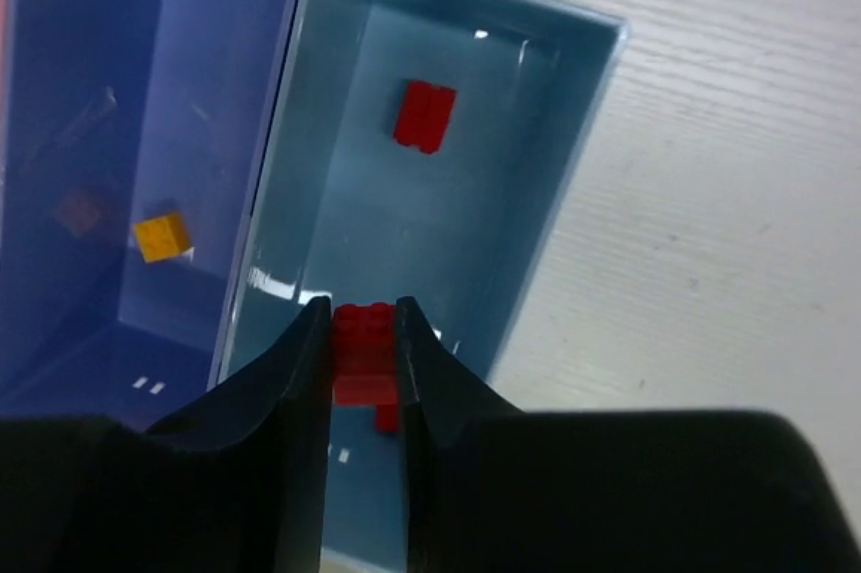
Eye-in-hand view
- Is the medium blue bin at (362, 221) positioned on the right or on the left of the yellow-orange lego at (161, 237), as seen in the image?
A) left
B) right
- B
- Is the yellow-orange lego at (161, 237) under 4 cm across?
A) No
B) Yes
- B
